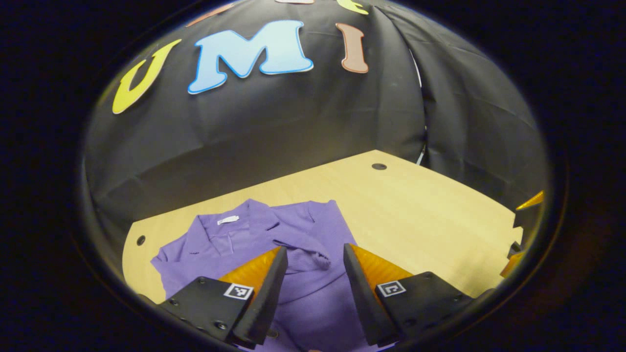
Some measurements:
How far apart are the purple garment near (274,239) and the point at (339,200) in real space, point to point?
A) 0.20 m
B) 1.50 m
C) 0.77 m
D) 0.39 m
A) 0.20 m

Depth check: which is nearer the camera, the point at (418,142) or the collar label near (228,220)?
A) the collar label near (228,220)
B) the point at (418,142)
A) the collar label near (228,220)

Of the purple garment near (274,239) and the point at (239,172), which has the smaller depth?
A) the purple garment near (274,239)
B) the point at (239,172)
A) the purple garment near (274,239)

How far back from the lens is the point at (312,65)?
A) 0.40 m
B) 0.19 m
A) 0.40 m

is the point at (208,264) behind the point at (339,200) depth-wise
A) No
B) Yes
A) No

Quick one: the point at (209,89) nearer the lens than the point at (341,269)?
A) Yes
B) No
B) No

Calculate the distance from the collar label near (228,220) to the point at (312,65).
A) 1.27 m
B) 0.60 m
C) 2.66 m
B) 0.60 m

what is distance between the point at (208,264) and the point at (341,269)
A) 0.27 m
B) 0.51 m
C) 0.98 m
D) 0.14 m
A) 0.27 m

